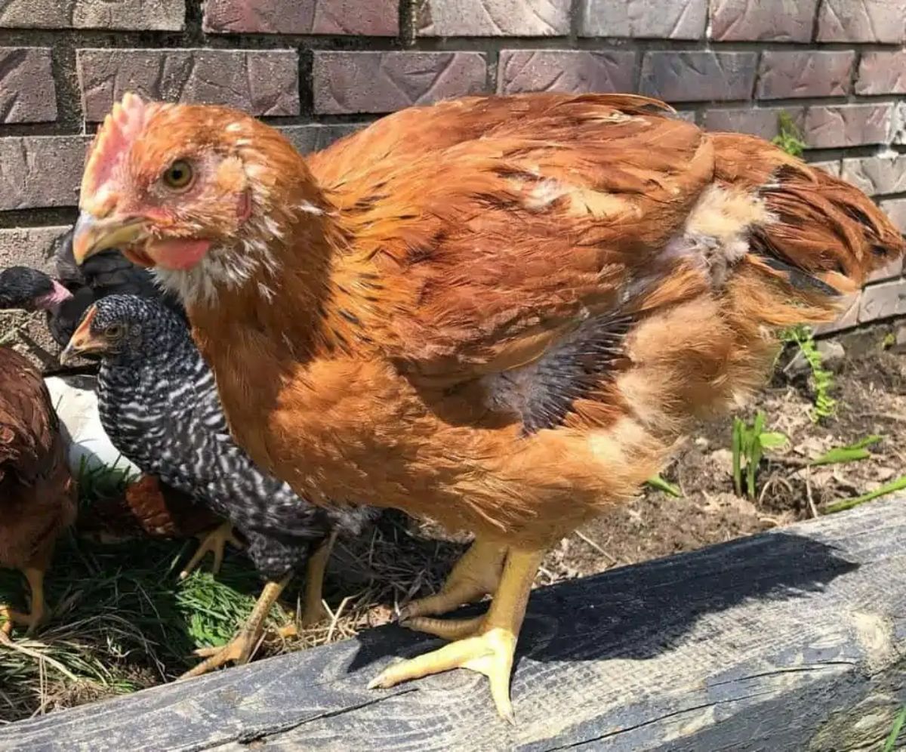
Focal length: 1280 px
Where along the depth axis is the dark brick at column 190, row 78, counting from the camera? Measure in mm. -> about 1121mm
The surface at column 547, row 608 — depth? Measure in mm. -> about 948mm
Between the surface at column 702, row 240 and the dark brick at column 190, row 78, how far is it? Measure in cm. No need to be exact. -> about 50cm
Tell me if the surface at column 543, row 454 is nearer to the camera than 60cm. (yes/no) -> no
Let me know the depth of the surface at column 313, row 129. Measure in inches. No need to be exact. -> about 47in
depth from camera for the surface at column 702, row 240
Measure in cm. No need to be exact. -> about 87cm
